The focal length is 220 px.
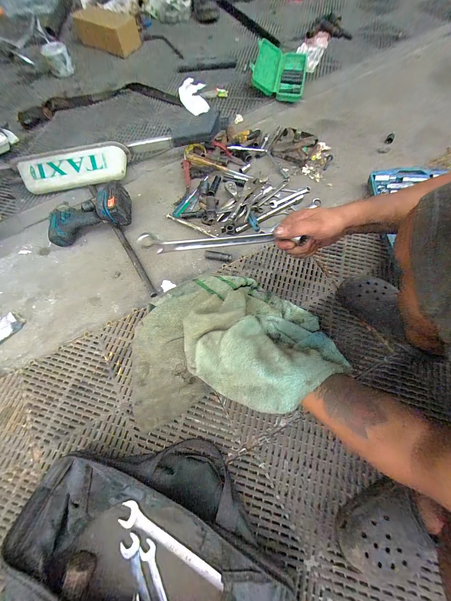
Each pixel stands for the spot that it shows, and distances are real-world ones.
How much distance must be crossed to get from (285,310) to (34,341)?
2.124ft

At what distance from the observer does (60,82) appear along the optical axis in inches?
38.83

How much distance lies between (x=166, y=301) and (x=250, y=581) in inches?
19.85

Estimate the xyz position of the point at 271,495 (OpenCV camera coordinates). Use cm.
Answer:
(9.3, 39.0, 43.7)

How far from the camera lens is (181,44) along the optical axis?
935mm

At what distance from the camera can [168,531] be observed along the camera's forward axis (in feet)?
1.345

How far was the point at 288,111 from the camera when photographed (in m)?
0.827

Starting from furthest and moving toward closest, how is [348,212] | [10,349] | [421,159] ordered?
[421,159] → [10,349] → [348,212]

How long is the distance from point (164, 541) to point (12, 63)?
6.483 feet

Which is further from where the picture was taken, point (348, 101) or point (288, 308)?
point (348, 101)

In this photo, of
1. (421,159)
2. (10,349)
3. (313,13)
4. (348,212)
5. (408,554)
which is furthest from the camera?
(313,13)

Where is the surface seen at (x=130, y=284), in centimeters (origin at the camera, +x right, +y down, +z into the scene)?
(-26.9, -4.5, 62.2)

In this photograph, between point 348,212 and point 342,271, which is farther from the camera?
point 342,271

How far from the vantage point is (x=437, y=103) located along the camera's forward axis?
0.769 m

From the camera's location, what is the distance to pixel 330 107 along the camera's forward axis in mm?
902

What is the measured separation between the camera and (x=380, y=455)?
0.245 m

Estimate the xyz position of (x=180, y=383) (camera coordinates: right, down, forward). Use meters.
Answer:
(-0.102, 0.186, 0.489)

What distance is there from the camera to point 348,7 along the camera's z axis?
83.7 centimetres

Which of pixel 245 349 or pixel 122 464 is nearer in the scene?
pixel 245 349

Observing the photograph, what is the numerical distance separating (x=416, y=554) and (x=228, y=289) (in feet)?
1.828

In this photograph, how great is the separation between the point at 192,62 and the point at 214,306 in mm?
1214

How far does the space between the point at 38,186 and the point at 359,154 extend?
3.465ft

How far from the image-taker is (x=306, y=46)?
32.79 inches
